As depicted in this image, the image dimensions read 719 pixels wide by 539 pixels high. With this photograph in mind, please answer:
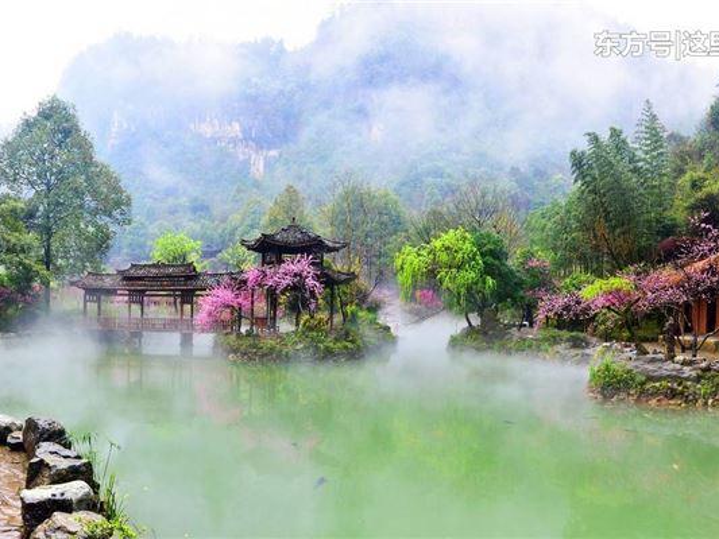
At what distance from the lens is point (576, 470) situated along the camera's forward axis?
23.0 feet

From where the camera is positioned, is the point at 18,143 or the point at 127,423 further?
the point at 18,143

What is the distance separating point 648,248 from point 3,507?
17742 mm

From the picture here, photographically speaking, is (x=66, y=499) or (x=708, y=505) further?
(x=708, y=505)

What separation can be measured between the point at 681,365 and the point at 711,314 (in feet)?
19.6

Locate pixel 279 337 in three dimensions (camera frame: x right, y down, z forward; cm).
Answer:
(-217, 185, 1747)

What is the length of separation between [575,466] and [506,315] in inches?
623

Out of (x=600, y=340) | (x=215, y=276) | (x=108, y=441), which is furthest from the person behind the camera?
(x=215, y=276)

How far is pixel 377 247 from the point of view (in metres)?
34.5

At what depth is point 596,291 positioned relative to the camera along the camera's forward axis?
13.9 m

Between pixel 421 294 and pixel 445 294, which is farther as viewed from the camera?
pixel 421 294

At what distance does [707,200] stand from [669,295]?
24.1 feet

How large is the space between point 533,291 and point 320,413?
11.4 meters

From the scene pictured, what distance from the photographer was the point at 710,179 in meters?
18.7

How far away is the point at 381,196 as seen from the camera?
1512 inches

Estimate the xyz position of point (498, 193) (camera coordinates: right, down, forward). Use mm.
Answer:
(7891, -4331, 36643)

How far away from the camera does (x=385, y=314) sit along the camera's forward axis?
30348 millimetres

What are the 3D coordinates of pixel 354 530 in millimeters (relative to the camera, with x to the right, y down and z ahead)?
(-44, 2111, 5199)

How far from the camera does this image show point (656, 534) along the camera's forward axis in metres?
5.27

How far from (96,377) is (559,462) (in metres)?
10.0

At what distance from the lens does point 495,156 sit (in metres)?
68.8

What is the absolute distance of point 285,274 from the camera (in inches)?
717

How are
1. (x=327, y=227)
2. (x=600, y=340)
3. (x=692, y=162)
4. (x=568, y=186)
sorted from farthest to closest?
(x=568, y=186) → (x=327, y=227) → (x=692, y=162) → (x=600, y=340)
